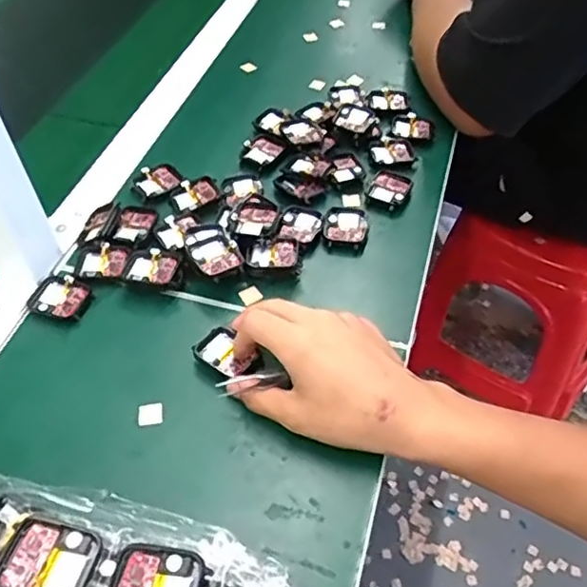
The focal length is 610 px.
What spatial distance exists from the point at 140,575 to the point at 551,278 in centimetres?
83.3

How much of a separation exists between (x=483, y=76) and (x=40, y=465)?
0.758 m

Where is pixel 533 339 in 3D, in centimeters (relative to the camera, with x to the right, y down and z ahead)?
(54.3, 10.3, 137.9)

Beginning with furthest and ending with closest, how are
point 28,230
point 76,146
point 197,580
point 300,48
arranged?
point 300,48
point 76,146
point 28,230
point 197,580

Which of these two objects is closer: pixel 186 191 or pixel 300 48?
pixel 186 191

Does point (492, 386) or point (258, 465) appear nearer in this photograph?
point (258, 465)

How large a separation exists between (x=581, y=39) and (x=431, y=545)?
2.691 ft

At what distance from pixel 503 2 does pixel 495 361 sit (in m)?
0.889

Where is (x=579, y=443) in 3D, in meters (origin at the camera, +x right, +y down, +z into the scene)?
(0.186, 0.098, 0.395)

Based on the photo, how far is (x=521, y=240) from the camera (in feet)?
3.167

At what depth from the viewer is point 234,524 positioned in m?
0.383

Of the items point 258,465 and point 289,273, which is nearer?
point 258,465

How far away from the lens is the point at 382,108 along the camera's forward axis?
0.649 meters

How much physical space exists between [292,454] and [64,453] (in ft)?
0.495

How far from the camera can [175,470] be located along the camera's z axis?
0.406 metres

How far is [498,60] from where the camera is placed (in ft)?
2.617

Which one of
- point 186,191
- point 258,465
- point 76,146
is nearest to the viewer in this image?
point 258,465

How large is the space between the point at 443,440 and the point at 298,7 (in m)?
0.642

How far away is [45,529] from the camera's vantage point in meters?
0.301

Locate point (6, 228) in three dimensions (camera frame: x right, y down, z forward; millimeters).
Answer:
(-213, -48, 459)

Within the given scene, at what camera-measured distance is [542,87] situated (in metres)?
0.820

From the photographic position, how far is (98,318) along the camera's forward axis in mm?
479

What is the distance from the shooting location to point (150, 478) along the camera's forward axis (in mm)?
402
